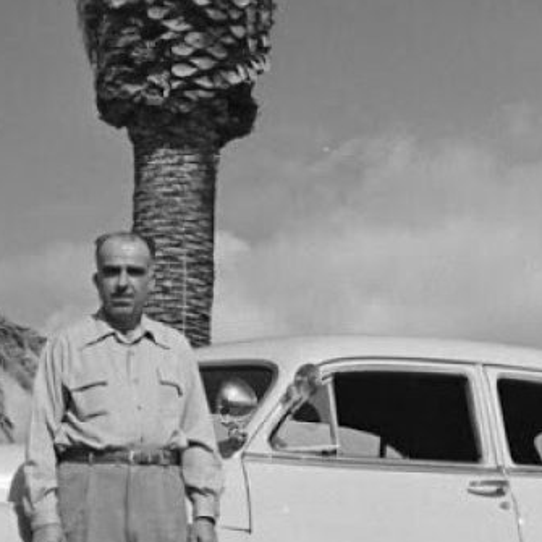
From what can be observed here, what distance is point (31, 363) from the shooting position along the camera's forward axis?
834 cm

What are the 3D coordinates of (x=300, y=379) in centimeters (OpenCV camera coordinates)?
(9, 35, 590)

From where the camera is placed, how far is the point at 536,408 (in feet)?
21.4

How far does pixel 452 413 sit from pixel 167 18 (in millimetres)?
3817

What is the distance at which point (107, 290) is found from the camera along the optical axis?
512 cm

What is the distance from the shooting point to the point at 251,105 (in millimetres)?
9785

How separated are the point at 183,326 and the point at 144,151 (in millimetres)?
958

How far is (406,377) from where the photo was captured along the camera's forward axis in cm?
628

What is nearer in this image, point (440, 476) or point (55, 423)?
point (55, 423)

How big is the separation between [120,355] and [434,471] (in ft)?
4.67

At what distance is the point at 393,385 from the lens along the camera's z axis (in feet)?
20.6

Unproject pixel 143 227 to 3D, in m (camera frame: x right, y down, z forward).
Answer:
(-0.67, -0.23, 9.48)

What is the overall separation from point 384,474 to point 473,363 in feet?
2.26

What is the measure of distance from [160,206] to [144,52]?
81 cm

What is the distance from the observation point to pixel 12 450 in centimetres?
551

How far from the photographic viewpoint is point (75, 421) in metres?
5.02

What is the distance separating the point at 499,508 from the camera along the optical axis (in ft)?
20.1

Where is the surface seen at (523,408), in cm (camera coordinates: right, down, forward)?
(89, 49, 647)

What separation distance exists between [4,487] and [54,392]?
49 cm
